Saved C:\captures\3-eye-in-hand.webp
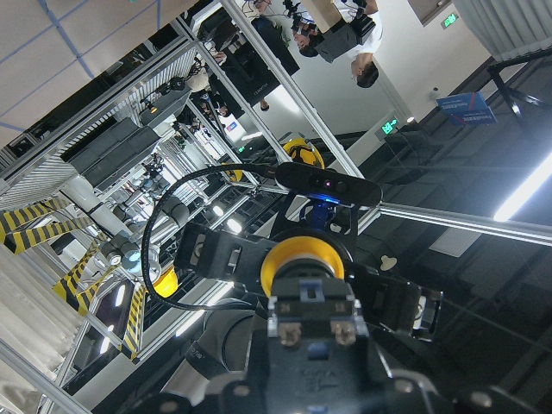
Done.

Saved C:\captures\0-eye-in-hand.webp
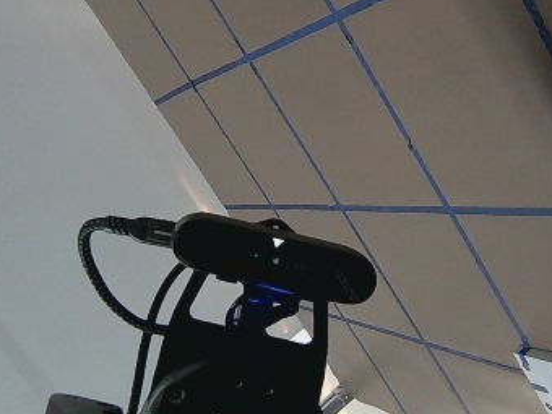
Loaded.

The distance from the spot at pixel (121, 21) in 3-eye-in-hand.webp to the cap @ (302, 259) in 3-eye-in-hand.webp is 83.3 cm.
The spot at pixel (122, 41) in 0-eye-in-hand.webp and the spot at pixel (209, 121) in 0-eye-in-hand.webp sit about 24.6 cm from each other.
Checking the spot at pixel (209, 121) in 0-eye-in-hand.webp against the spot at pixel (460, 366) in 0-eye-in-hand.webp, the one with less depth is the spot at pixel (460, 366) in 0-eye-in-hand.webp.
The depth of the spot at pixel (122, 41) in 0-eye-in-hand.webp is 131.3 cm.
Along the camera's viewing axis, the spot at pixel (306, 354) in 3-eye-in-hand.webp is 13.1 cm out.
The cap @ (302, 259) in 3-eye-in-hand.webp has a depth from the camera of 21.9 cm.
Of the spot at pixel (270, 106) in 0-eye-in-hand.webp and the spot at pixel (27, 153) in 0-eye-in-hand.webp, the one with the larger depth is the spot at pixel (27, 153) in 0-eye-in-hand.webp.
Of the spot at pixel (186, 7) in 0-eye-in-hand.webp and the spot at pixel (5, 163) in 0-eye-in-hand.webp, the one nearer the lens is the spot at pixel (186, 7) in 0-eye-in-hand.webp.
